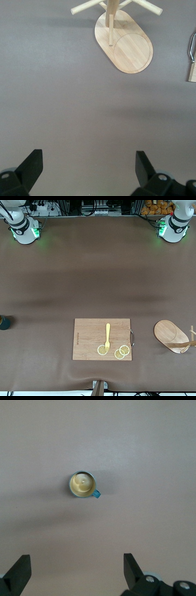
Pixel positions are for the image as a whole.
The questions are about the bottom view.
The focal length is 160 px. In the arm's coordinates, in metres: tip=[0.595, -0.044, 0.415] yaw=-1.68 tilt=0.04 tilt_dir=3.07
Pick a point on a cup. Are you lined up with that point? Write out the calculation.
Cup: at (82, 484)
Where the gripper would land: (84, 498)
Error right in the picture ≈ -0.004 m
Error up in the picture ≈ 0.044 m
Picture right, in the arm's axes = (cos(yaw), sin(yaw)) = (cos(-1.68), sin(-1.68)) = (-0.109, -0.994)
Picture up, in the arm's axes = (-sin(yaw), cos(yaw)) = (0.994, -0.109)
Move = error right × picture right + error up × picture up = -0.004 × (-0.109, -0.994) + 0.044 × (0.994, -0.109) = (0.044, -0.001) m
Target = tip + move = (0.595, -0.044) + (0.044, -0.001) = (0.639, -0.045) m
Distance to move = √(0.044² + (-0.001)²) = 0.044 m
Lined up (within 0.02 m)? 0.044 ≥ 0.02, so no
